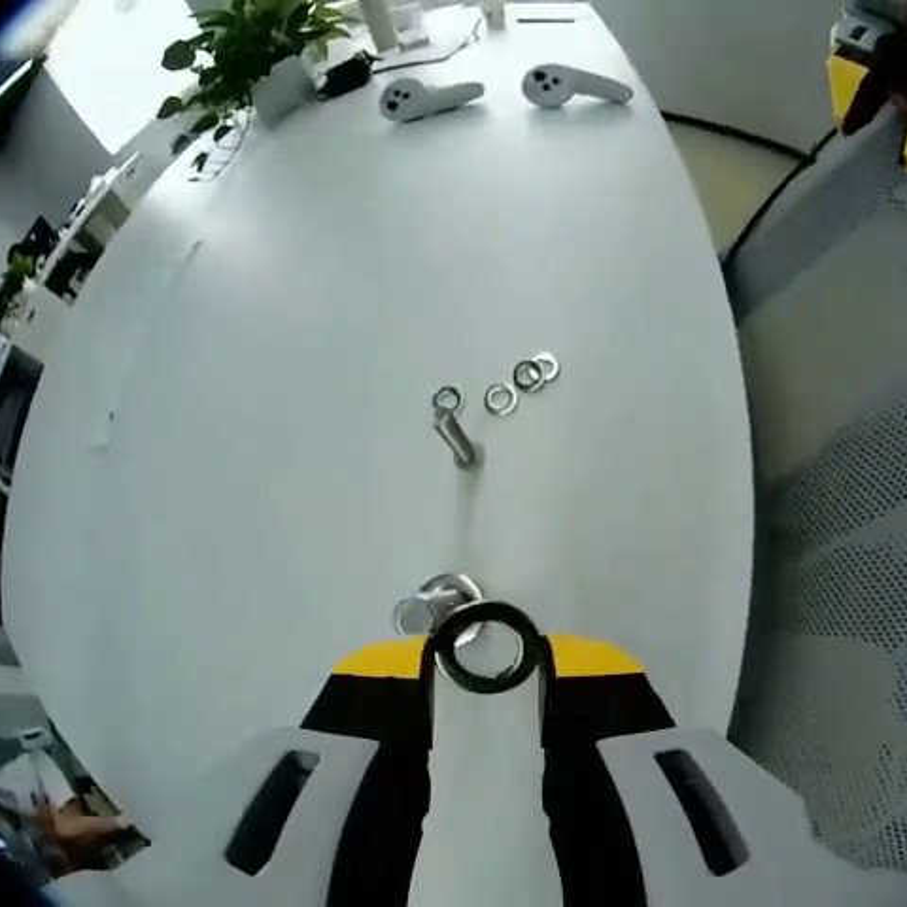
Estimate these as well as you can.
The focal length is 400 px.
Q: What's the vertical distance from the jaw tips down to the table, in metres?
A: 0.080 meters
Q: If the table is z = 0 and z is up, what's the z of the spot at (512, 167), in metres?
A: 0.000 meters
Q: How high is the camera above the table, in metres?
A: 0.211 meters
